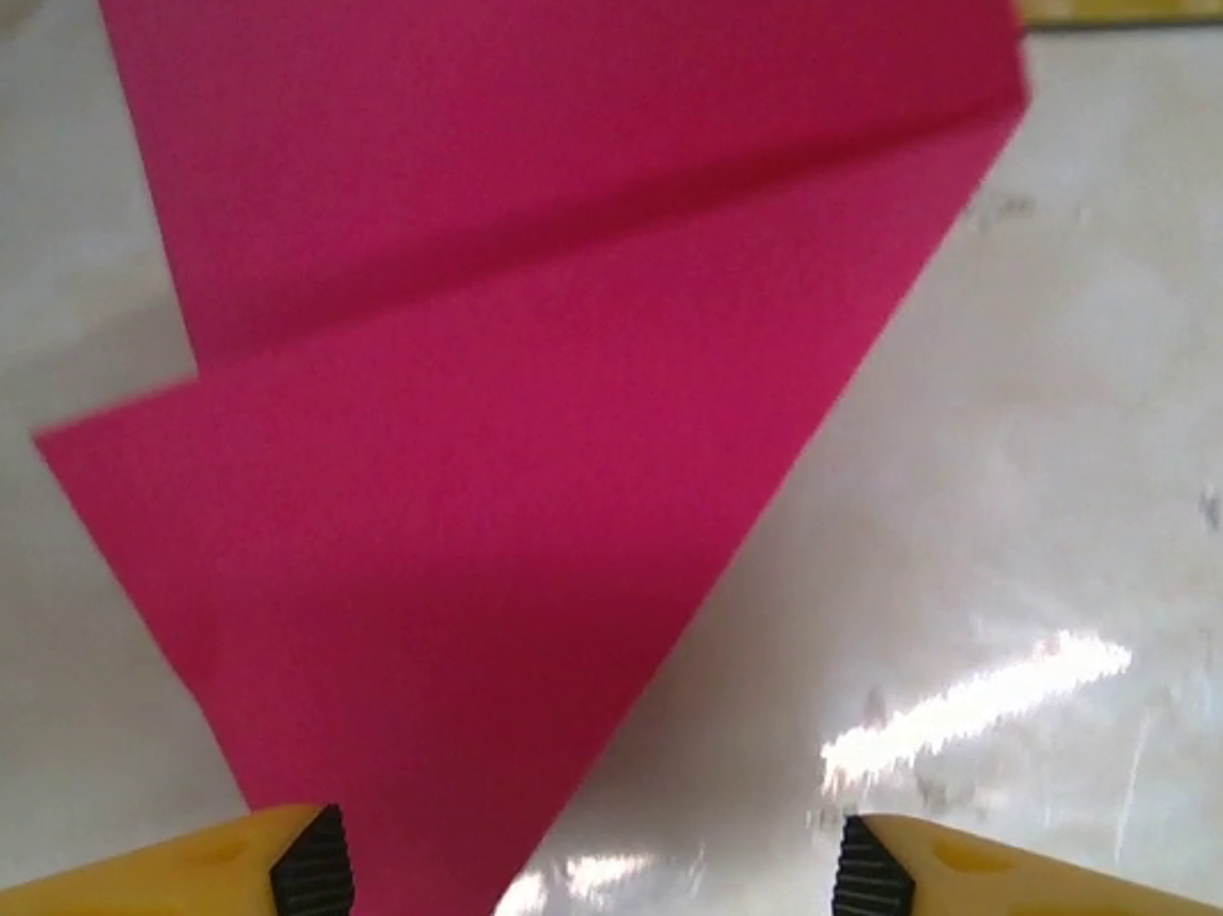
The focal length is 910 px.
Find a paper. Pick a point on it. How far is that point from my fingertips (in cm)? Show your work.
Where the fingertips would meet: pixel (594, 854), depth ~ 9.4 cm
Paper: pixel (539, 248), depth ~ 11.5 cm
Ahead = object depth - fingertip depth = 11.5 - 9.4 = 2.1 cm
Right of the fingertips ~ -0.7 cm
Down from the fingertips ~ -7.0 cm
Straight-line distance = sqrt(ahead**2 + right**2 + down**2) = sqrt(2.1**2 + (-0.7)**2 + (-7.0)**2) = 7.3 cm
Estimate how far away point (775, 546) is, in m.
0.122
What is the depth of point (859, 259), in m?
0.117
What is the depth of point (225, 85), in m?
0.112
